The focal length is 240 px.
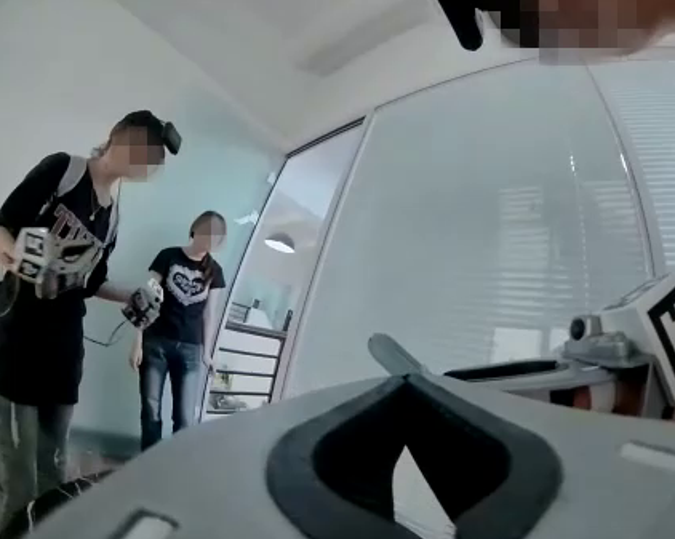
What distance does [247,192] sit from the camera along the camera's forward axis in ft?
5.96

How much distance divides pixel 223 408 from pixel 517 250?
2.50 m

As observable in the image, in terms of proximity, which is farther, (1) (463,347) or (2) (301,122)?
(2) (301,122)

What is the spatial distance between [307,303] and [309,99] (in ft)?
7.07

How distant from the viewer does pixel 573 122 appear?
1.501ft

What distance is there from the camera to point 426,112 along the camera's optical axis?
95.0 cm

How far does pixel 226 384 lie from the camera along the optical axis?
6.745 ft

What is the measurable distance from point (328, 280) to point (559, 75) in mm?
1267

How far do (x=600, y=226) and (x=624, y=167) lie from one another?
225 mm

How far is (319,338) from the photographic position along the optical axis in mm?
880

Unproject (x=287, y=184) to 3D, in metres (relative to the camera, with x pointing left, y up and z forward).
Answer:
(0.481, 0.769, 2.213)

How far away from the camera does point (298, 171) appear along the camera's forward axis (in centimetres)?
203.0

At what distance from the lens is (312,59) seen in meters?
2.02

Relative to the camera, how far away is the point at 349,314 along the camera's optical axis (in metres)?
0.82

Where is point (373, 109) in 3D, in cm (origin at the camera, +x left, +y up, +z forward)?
(-16.7, 94.5, 126.3)

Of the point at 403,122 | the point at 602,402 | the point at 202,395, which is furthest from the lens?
the point at 202,395

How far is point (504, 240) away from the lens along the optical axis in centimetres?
53.3

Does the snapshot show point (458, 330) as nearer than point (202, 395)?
Yes

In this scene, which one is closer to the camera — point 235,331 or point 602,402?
point 602,402

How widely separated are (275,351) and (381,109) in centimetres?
223.7

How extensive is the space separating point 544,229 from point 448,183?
0.36 meters

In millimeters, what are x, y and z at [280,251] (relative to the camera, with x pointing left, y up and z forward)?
(559, 170, 2436)

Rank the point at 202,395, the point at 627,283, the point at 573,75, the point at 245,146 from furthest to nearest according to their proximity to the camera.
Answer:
1. the point at 245,146
2. the point at 202,395
3. the point at 573,75
4. the point at 627,283
